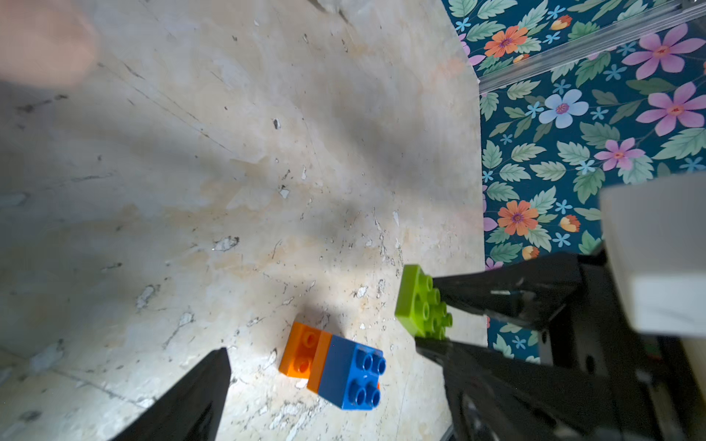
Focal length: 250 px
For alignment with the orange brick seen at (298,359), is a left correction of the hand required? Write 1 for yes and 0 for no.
1

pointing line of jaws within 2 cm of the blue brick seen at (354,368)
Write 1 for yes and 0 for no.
0

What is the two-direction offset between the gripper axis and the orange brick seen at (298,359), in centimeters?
left by 2.9 cm, down by 6.4 cm

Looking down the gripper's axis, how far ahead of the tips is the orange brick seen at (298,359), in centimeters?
about 4.7 cm

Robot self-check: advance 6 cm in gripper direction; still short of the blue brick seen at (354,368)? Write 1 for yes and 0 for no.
0

